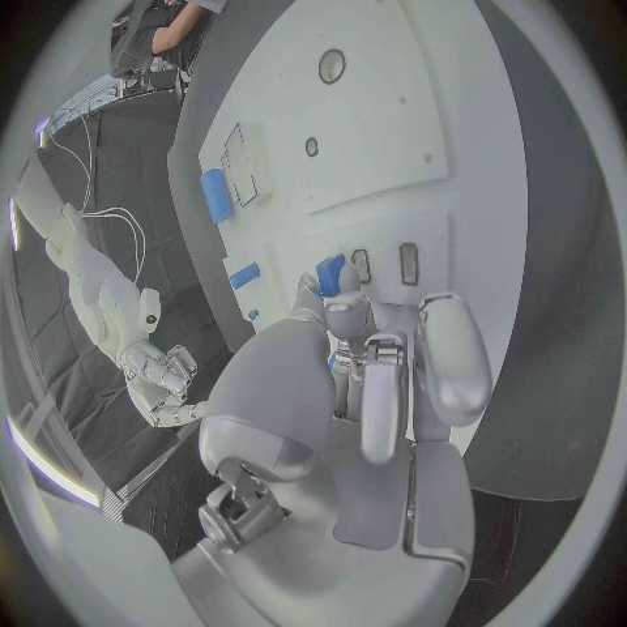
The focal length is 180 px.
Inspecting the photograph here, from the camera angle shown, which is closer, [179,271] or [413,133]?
[413,133]

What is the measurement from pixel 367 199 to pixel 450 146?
62 mm

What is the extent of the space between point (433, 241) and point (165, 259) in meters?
1.07

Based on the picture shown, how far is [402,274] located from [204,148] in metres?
0.33

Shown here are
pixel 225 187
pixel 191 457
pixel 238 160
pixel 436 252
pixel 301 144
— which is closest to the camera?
pixel 436 252

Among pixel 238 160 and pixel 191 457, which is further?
pixel 191 457

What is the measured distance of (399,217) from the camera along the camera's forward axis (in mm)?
99

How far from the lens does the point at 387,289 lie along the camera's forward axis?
0.13 metres

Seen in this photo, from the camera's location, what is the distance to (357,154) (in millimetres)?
95

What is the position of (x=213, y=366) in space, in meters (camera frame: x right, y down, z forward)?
(-0.709, 0.276, 1.084)

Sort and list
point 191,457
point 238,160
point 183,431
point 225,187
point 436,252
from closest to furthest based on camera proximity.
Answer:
point 436,252 < point 238,160 < point 225,187 < point 191,457 < point 183,431

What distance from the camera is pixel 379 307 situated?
0.14 m

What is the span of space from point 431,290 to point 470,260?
3.1 centimetres

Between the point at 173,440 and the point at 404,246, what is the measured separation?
132.3 centimetres

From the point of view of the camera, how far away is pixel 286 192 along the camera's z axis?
0.493ft

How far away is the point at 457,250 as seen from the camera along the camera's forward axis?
87mm

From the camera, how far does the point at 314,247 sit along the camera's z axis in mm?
159

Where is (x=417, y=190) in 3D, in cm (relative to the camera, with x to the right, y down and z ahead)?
(6.3, -6.3, 8.8)

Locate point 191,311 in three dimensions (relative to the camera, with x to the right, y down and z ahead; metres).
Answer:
(-0.735, -0.025, 0.891)

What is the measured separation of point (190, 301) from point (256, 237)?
0.93 m

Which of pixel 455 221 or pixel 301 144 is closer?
pixel 455 221

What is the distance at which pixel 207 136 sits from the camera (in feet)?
0.63

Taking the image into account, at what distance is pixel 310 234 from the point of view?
157mm
